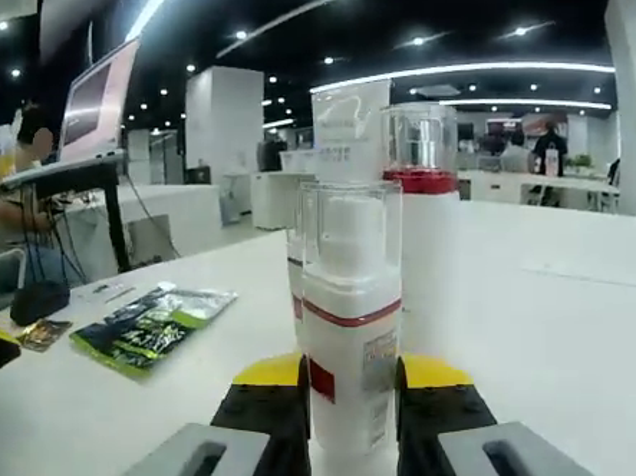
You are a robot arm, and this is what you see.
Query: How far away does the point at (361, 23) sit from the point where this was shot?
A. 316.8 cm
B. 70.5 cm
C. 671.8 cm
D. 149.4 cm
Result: A
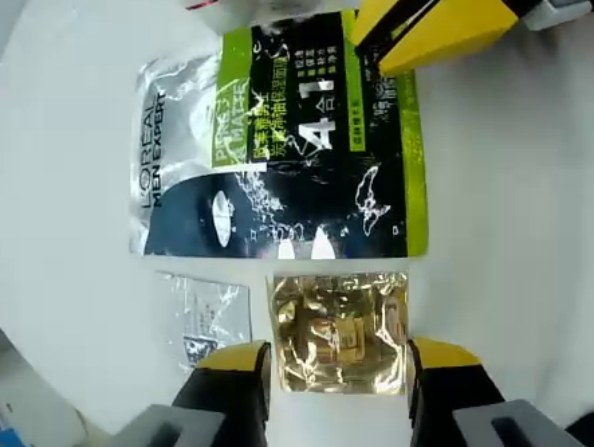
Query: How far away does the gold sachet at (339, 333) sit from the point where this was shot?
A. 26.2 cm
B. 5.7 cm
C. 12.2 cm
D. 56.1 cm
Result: C
